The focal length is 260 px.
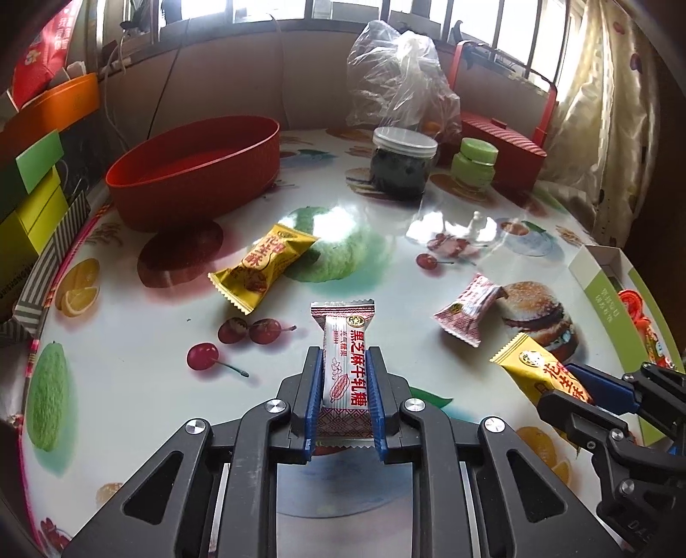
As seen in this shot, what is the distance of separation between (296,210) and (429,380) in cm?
18.3

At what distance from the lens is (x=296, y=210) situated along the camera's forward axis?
236mm

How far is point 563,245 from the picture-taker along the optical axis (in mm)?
258

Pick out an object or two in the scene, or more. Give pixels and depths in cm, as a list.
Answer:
- plastic bag [404,81]: 25.6 cm
- red oval bowl [193,171]: 17.5 cm
- green jar [474,165]: 28.1 cm
- red basket [501,150]: 31.2 cm
- dark jar [404,161]: 24.4 cm

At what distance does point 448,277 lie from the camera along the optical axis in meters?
0.195

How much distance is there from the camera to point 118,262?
0.585ft

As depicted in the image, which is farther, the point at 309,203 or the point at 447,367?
the point at 309,203

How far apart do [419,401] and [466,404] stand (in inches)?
2.96

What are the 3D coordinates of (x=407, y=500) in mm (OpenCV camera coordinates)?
(33, 105, 96)

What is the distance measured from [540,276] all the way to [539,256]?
1.41 inches

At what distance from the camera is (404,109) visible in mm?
284

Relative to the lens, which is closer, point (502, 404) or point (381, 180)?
point (502, 404)

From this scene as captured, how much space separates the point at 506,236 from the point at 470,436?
0.252 metres

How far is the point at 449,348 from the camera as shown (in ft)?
0.509

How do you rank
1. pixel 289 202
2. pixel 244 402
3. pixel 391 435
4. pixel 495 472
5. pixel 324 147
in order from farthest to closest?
1. pixel 324 147
2. pixel 289 202
3. pixel 244 402
4. pixel 391 435
5. pixel 495 472

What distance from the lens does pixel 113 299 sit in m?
0.153

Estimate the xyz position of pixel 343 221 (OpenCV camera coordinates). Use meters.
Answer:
(0.003, -0.060, 0.230)

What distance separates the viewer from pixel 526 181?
0.343 m
